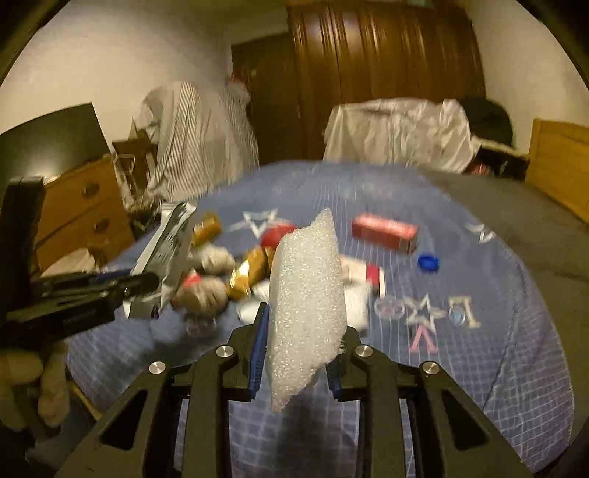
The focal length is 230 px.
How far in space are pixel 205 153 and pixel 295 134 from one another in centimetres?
131.1

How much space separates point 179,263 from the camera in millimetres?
193

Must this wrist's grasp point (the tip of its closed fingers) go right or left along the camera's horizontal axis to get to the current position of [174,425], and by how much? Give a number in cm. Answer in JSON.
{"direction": "left", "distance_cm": 4.2}

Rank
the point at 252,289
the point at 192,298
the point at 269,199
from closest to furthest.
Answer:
the point at 192,298, the point at 252,289, the point at 269,199

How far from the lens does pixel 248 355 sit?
7.8cm

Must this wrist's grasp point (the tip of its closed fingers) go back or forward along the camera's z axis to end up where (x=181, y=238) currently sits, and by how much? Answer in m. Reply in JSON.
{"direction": "forward", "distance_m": 0.064}

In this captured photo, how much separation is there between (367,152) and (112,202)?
1522 mm

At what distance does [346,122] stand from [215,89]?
1.368 m

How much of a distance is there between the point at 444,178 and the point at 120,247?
1.606 m

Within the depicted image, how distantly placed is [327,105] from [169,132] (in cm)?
132.1

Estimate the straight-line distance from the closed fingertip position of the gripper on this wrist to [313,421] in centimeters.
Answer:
10.2

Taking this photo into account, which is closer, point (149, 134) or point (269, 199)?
point (269, 199)

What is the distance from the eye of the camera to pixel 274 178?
88.9 cm

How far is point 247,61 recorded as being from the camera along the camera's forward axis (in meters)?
1.967

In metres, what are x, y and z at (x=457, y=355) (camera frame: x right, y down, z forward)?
(0.168, 0.106, 0.170)

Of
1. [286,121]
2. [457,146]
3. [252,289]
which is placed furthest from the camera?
[286,121]

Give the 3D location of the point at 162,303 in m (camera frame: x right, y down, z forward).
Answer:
(-0.119, 0.047, 0.178)

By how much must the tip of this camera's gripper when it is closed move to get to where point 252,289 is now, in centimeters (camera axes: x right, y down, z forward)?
(-5.3, 1.0, 15.3)

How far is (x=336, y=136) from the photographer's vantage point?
1345 mm

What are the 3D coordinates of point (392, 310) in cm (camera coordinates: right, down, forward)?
(11.5, 6.8, 24.2)

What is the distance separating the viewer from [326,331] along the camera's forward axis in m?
0.089

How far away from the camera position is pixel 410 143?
1.218 metres

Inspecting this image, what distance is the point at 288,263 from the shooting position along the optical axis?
0.113 m

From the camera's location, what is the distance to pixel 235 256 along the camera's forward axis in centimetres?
37.6

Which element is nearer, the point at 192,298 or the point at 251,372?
the point at 251,372

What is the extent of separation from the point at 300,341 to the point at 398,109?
1.683 meters
